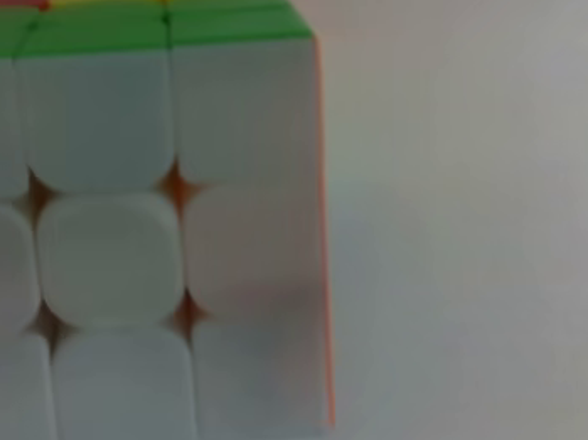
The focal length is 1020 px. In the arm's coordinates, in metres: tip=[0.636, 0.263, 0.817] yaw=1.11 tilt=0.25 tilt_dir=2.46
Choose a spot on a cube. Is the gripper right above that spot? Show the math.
Cube: at (103, 253)
Spot straight below the gripper: (253, 346)
Error right in the picture ≈ -0.019 m
Error up in the picture ≈ 0.013 m
Picture right, in the arm's axes = (cos(yaw), sin(yaw)) = (cos(1.11), sin(1.11)) = (0.445, 0.896)
Picture up, in the arm's axes = (-sin(yaw), cos(yaw)) = (-0.896, 0.445)
Move = error right · picture right + error up · picture up = -0.019 · (0.445, 0.896) + 0.013 · (-0.896, 0.445) = (-0.020, -0.011) m
Goal = tip + move = (0.636, 0.263) + (-0.020, -0.011) = (0.616, 0.252) m
Length of the move = √((-0.020)² + (-0.011)²) = 0.023 m
Lined up (within 0.02 m)? 0.023 ≥ 0.02, so no
